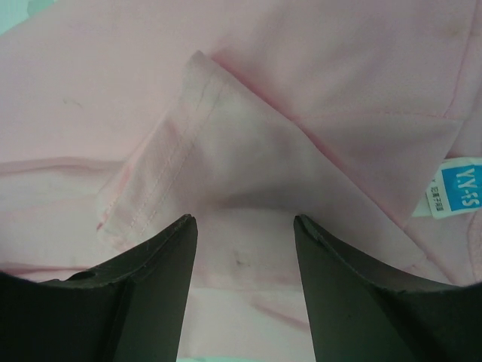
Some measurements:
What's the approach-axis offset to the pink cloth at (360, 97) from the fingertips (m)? 0.024 metres.
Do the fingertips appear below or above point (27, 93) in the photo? Below.
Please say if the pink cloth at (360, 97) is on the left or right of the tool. Right.
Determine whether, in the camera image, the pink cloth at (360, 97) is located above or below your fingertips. Above.
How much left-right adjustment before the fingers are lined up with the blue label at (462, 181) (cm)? Right: 9.1 centimetres.
